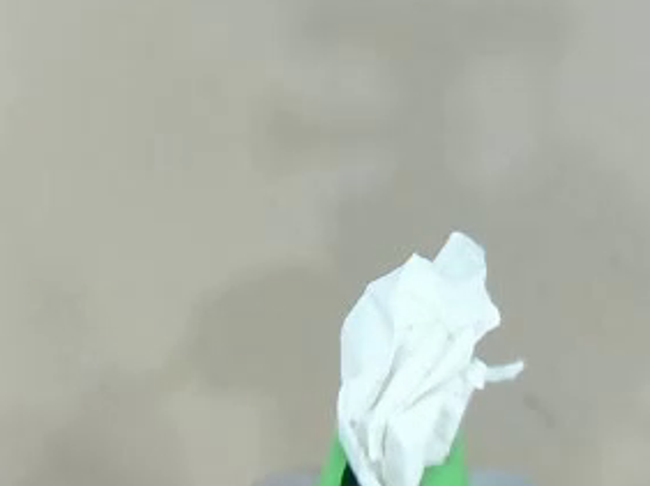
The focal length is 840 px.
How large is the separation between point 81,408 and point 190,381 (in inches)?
1.56

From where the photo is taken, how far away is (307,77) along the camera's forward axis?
0.816 ft

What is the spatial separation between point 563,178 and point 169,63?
0.412ft

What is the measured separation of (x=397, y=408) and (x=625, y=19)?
17.1cm

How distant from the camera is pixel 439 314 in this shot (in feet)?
0.428

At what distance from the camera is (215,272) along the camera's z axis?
259 millimetres

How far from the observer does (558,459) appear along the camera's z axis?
260 millimetres

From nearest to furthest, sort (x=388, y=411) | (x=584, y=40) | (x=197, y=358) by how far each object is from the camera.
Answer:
(x=388, y=411) → (x=584, y=40) → (x=197, y=358)

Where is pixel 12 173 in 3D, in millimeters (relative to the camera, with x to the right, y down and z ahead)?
(-101, -21, 259)

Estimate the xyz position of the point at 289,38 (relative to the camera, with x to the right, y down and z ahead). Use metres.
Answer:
(-0.011, -0.061, 0.247)

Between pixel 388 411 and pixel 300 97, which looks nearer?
pixel 388 411

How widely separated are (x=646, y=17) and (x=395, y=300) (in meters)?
0.159

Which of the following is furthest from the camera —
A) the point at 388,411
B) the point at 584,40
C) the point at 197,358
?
the point at 197,358

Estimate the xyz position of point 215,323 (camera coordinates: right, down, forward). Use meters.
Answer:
(-0.034, 0.025, 0.261)

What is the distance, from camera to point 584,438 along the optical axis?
0.847ft

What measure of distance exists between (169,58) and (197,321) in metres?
0.082

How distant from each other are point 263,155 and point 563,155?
0.091 metres

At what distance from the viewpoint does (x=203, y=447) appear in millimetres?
267

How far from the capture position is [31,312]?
26.5 centimetres

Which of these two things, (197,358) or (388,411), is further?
(197,358)

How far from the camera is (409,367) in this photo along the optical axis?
0.125 metres

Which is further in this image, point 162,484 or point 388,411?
point 162,484

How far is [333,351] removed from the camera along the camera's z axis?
0.259m
